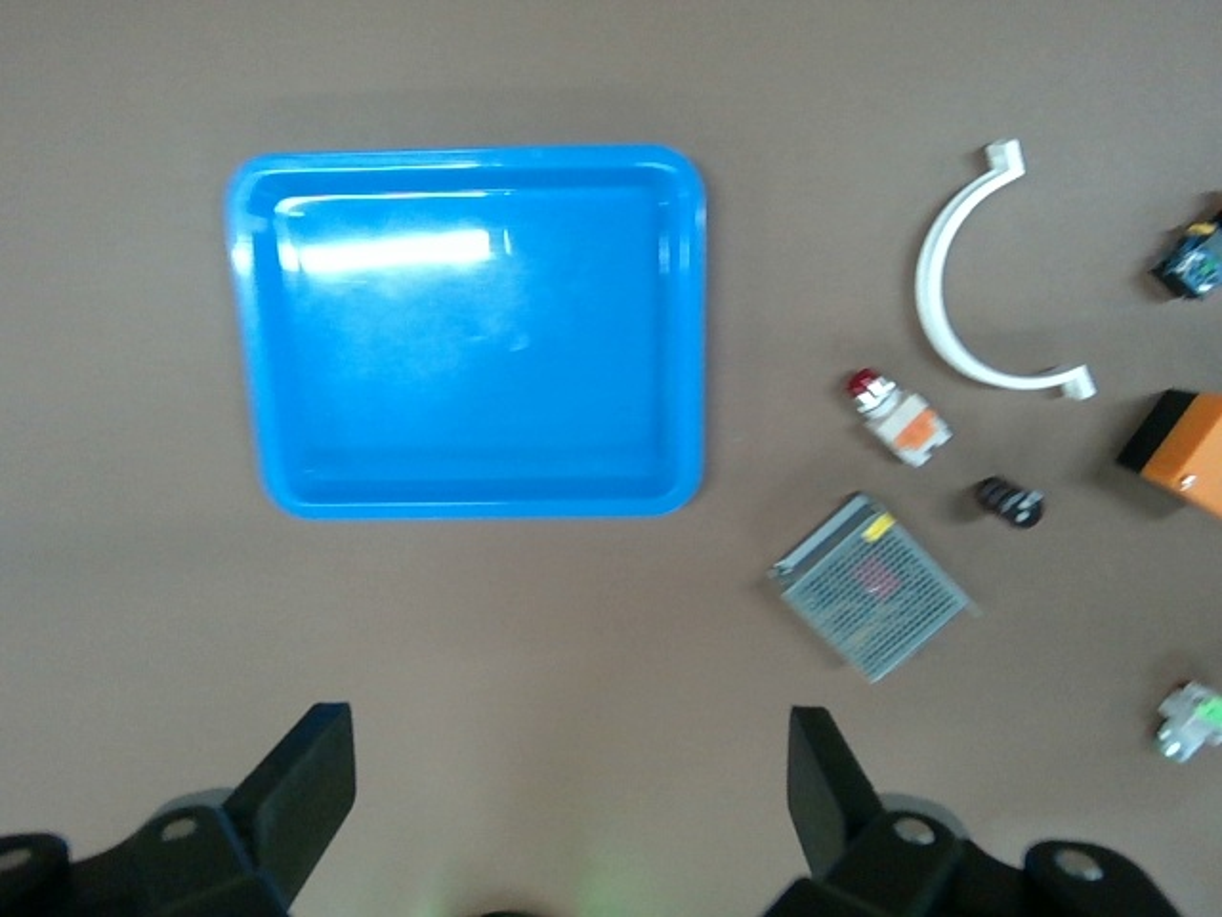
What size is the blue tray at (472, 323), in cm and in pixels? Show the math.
Actual span ~ 33.7 cm
Edges: (240, 335), (701, 329)
Apparent span = sqrt((701 - 240)**2 + (335 - 329)**2) = 461 px
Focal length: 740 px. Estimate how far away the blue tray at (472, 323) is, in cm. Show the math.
Depth = focal length * actual span / apparent span = 740 * 33.7 / 461 = 54.1 cm
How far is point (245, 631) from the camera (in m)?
0.622
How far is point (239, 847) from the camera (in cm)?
10.1
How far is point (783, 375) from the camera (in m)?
0.570
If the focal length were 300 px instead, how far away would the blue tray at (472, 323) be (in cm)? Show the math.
Depth = focal length * actual span / apparent span = 300 * 33.7 / 461 = 21.9 cm
